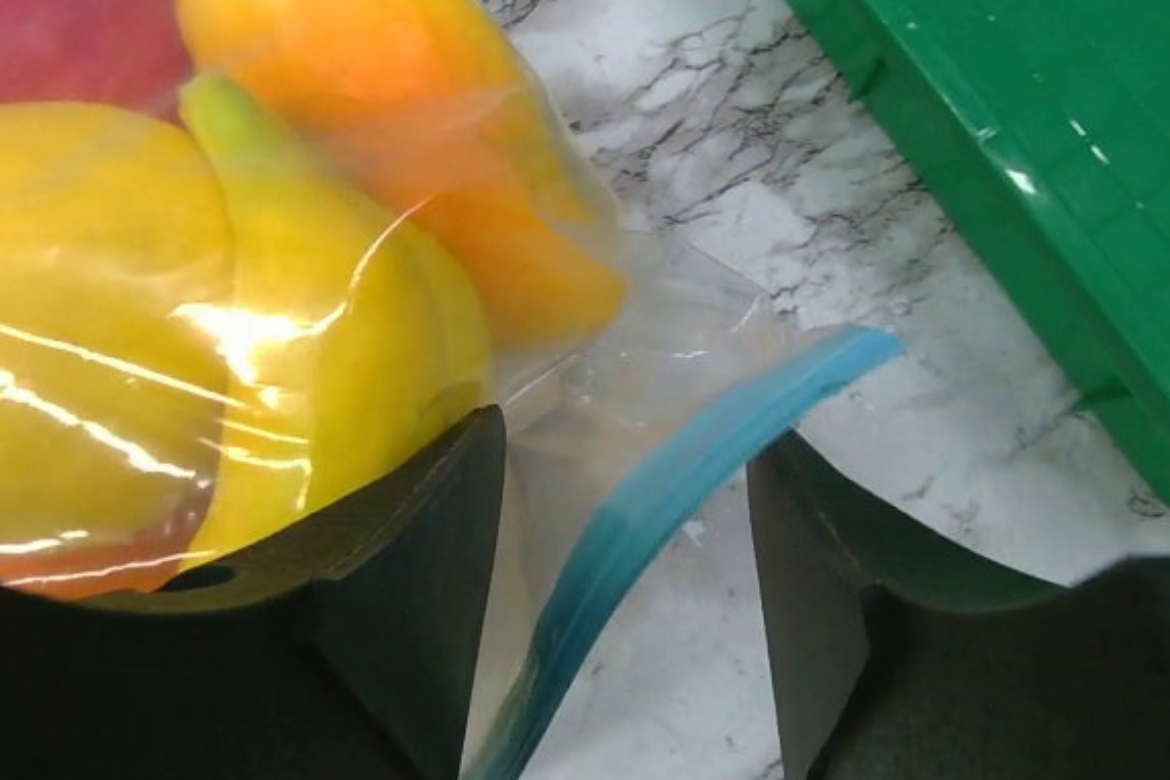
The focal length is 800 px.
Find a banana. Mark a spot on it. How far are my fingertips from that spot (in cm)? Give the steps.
Where the fingertips would meet: at (623, 428), depth ≈ 14.9 cm
Banana: at (352, 337), depth ≈ 12.7 cm
Forward = object depth - fingertip depth = 12.7 - 14.9 = -2.2 cm
Right of the fingertips ≈ -4.2 cm
Down from the fingertips ≈ -1.7 cm
Total distance = sqrt(forward^2 + right^2 + down^2) = sqrt((-2.2)^2 + (-4.2)^2 + (-1.7)^2) = 5.0 cm
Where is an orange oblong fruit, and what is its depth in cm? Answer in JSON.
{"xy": [356, 39], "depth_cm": 16.2}
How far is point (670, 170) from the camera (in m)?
0.277
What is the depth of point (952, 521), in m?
0.257
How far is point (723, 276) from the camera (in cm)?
26.9
